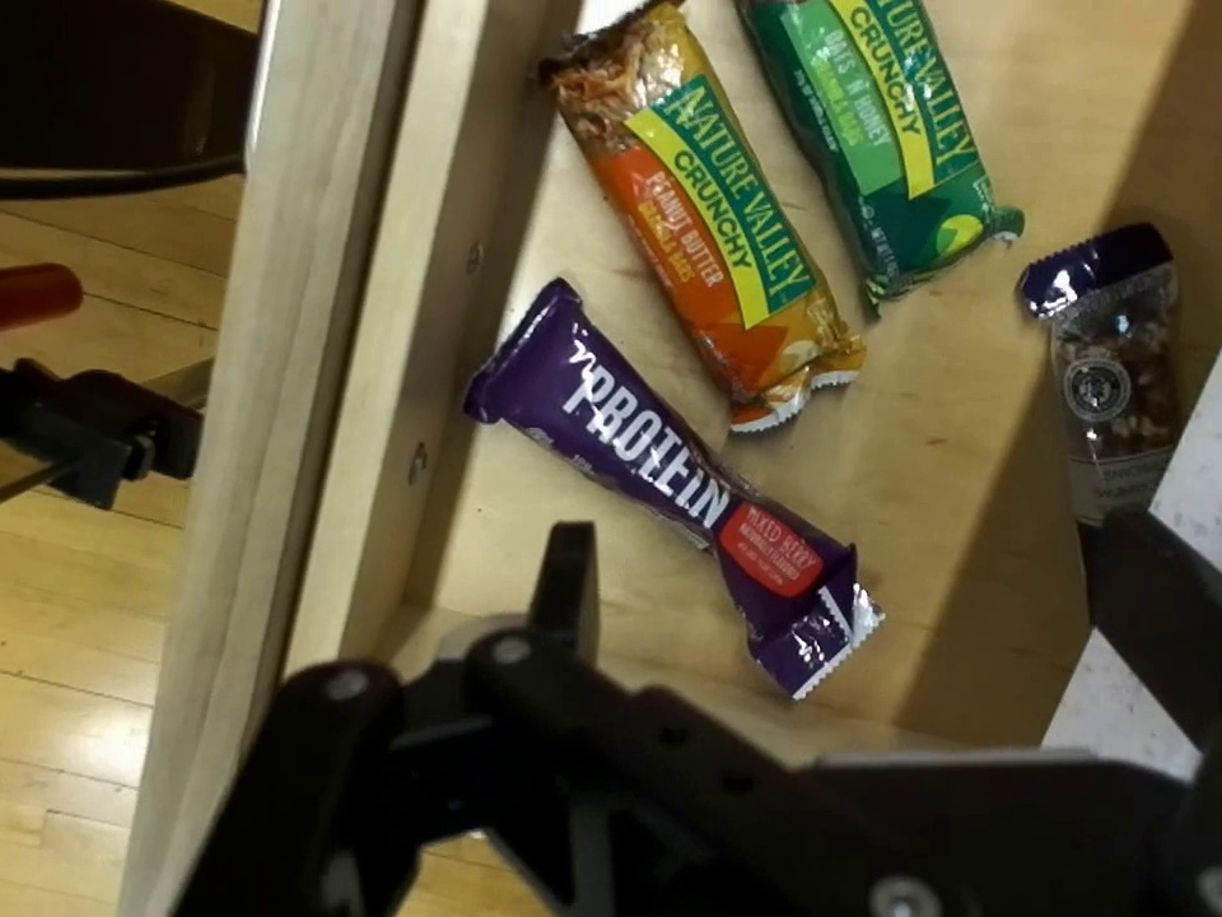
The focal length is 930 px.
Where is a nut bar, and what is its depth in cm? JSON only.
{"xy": [1116, 369], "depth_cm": 29.5}
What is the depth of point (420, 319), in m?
0.21
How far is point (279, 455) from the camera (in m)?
0.19
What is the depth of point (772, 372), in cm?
27.7
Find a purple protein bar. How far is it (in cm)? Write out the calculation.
Location: (665, 479)
Edges: (507, 339), (849, 655)
Size in pixels = √((849 - 507)² + (655 - 339)²) = 466 px
True size ≈ 14.6 cm
Depth = focal length · true size / size in pixels = 930 · 14.6 / 466 = 29.1 cm
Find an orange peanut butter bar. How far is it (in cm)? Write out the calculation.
Location: (716, 242)
Edges: (640, 250), (766, 184)
Size in pixels = √((766 - 640)² + (250 - 184)²) = 142 px
True size ≈ 4.0 cm
Depth = focal length · true size / size in pixels = 930 · 4.0 / 142 = 26.2 cm
